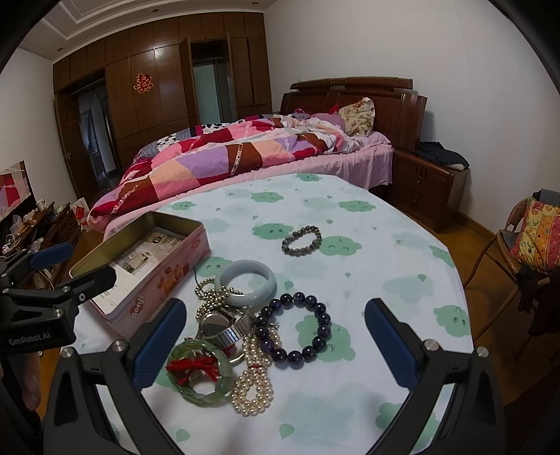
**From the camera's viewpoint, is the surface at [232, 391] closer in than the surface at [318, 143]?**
yes

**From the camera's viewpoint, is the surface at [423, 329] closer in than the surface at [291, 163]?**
yes

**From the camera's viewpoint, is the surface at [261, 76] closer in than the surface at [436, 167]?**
no

